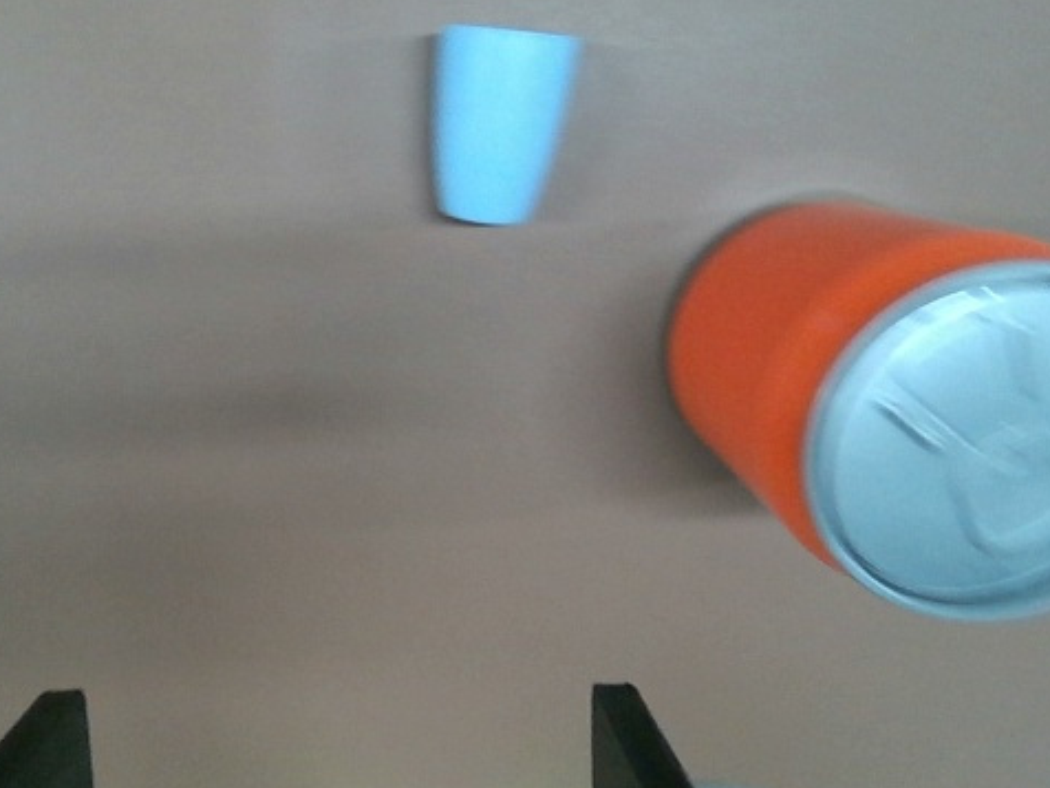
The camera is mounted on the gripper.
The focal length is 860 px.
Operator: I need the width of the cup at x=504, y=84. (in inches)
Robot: 2.8 in
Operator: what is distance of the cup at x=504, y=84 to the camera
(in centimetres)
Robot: 46.3 cm
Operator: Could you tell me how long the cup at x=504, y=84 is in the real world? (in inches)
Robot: 4.3 in
